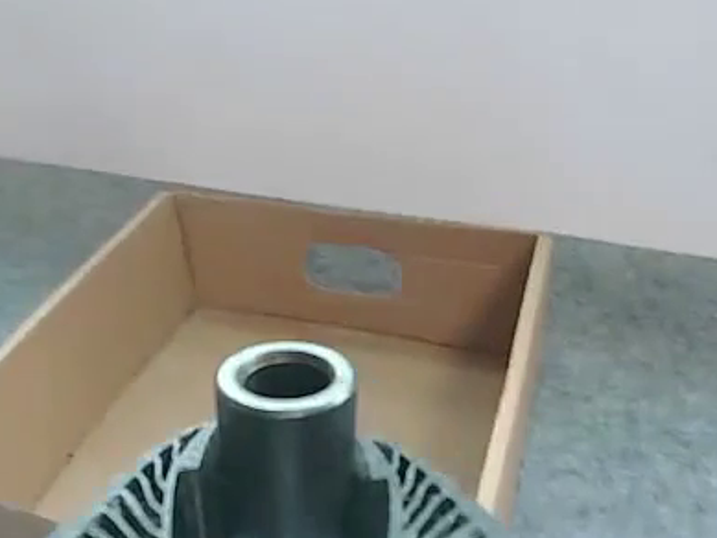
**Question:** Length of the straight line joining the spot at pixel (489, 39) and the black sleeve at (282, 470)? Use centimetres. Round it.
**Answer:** Approx. 35 cm

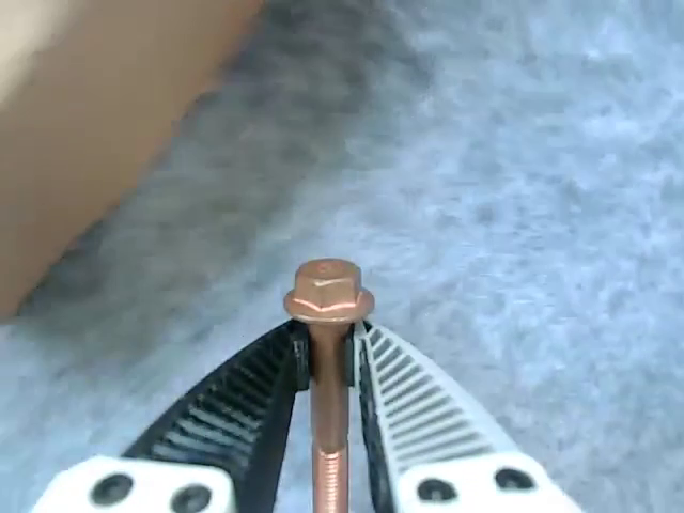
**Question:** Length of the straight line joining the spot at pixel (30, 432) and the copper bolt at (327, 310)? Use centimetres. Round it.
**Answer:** Approx. 12 cm

